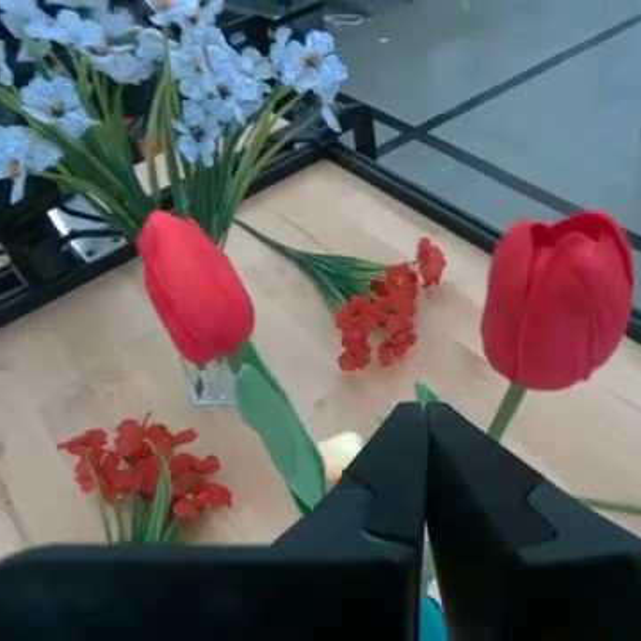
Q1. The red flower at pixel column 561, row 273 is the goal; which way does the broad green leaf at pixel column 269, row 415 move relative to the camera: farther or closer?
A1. closer

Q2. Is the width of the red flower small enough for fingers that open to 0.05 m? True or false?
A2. true

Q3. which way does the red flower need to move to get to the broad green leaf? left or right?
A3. left

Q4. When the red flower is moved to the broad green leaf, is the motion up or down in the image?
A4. down

